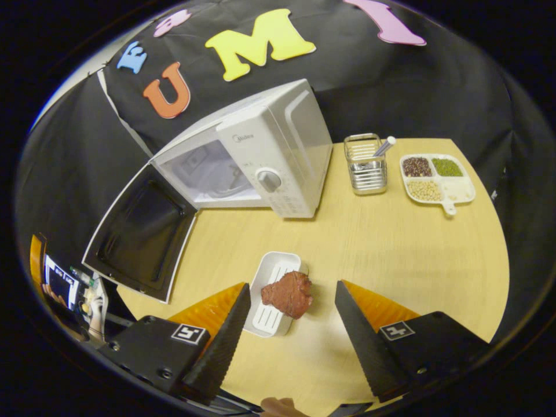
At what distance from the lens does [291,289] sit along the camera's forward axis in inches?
7.42

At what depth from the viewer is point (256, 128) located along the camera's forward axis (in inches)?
8.72

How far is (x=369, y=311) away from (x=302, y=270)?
0.600ft

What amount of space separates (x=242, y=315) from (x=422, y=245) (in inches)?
11.57

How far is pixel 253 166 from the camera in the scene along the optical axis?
0.286 m

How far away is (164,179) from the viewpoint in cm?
47.3

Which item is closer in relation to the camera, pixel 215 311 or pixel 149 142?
pixel 215 311

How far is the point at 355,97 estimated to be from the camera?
0.446 meters

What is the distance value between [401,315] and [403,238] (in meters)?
0.237

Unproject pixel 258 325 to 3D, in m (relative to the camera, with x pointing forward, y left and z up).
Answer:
(0.256, 0.036, -0.226)

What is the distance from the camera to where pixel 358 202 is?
1.177ft

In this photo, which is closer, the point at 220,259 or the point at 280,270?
the point at 280,270

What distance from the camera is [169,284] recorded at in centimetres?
39.5

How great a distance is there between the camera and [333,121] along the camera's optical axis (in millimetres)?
541

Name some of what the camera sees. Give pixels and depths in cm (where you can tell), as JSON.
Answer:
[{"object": "microwave", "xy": [266, 150], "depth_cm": 24.9}, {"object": "small white tray", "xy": [267, 313], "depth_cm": 26.7}, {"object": "metal cutlery holder", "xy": [367, 165]}]

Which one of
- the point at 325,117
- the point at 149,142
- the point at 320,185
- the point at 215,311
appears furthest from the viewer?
the point at 149,142

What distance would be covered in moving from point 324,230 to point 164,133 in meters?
0.861

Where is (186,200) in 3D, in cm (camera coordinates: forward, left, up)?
(54.0, 29.0, 3.2)
